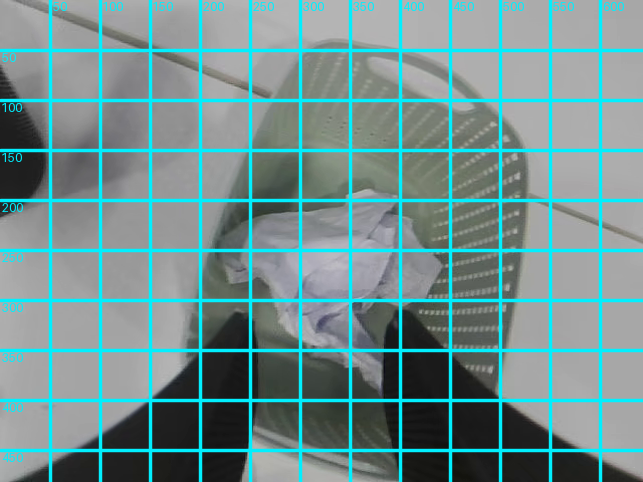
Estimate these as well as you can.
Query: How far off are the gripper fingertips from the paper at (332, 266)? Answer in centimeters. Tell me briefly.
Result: Straight-line range from the fingertips to the paper at (332, 266): 14.8cm.
